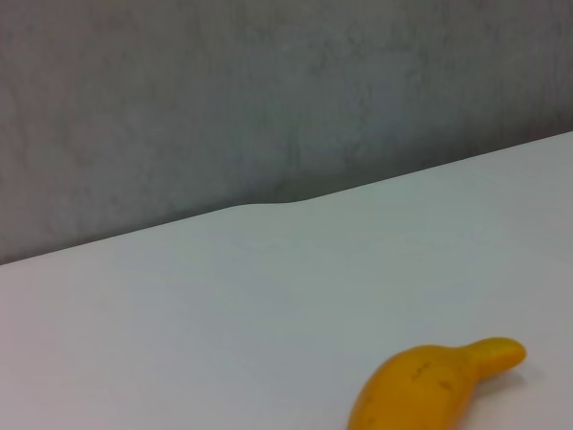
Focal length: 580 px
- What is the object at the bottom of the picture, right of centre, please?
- It is a yellow-orange, gourd-like object with a rounded body and a narrow neck.
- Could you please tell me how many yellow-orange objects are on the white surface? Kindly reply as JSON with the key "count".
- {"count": 1}
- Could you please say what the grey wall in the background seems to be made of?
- It looks like concrete.
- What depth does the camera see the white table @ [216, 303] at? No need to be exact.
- It's about 35cm away.
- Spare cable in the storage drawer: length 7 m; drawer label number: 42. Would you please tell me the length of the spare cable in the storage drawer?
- The spare cable is 7 m long.
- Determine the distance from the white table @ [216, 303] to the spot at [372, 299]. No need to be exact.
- I'd say 9cm.
